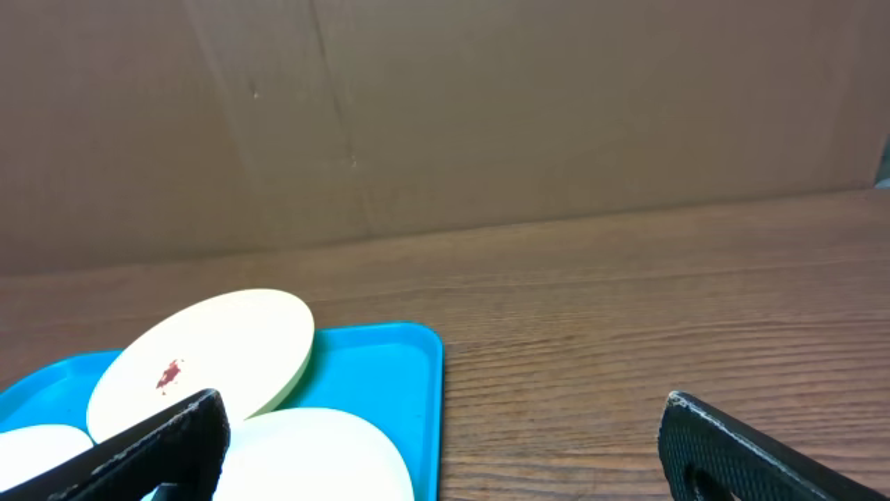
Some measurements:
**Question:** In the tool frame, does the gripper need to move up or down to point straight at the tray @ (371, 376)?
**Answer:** down

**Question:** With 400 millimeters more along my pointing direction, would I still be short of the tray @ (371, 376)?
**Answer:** no

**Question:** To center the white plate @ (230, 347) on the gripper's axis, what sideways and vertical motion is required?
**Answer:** left 204 millimeters / down 194 millimeters

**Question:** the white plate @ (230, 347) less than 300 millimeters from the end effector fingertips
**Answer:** no

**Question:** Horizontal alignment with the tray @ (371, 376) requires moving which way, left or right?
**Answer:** left

